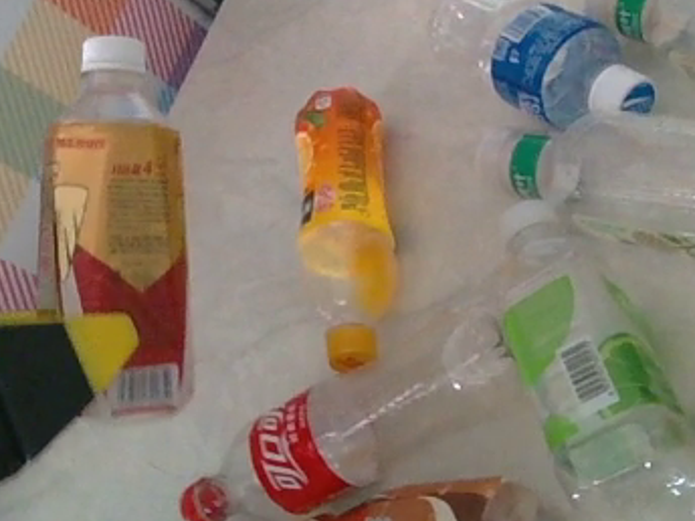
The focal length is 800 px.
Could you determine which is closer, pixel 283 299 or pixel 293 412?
pixel 293 412

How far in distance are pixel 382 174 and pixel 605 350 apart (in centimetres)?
23.9

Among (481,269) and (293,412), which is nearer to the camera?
(293,412)

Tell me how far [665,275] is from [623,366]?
0.275 ft

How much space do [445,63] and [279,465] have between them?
0.313m

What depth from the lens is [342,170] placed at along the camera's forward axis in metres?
0.521

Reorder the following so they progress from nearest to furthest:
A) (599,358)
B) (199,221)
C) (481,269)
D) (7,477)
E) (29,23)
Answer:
(7,477) < (599,358) < (481,269) < (199,221) < (29,23)

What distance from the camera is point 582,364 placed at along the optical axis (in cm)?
35.1

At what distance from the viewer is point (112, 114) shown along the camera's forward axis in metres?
0.370

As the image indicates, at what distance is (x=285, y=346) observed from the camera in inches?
22.40

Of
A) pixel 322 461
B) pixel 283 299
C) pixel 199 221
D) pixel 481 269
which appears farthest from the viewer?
pixel 199 221

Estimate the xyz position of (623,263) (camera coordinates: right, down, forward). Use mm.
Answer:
(145, 1, 421)

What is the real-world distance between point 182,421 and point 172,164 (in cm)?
29.0

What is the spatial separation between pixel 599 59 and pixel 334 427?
0.809 feet

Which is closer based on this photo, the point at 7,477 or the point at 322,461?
the point at 7,477

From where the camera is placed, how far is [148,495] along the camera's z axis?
0.601 meters

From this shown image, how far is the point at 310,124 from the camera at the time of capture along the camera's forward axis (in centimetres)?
55.3

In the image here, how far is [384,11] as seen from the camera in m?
0.659

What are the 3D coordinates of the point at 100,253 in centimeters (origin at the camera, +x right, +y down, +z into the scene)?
(-11.2, -0.3, 35.7)

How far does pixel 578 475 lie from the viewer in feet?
1.120

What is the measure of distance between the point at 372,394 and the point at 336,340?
51 millimetres

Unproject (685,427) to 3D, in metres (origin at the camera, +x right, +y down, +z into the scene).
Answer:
(0.141, 0.069, 0.340)

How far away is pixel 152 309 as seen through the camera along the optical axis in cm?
36.6
